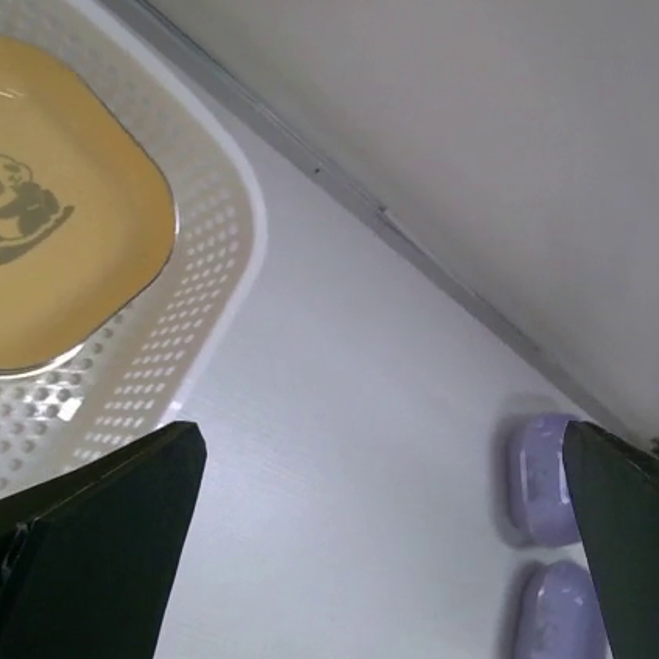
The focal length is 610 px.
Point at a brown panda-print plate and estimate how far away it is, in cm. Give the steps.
Position in the image: (38, 211)
Edge pixels: (39, 49), (39, 370)
Span in the image = 370 - 49 = 321 px
Physical span: about 16.0 cm
Depth = focal length * physical span / span in the image = 610 * 16.0 / 321 = 30.4 cm
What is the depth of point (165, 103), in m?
0.36
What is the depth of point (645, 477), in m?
0.10
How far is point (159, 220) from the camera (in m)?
0.33
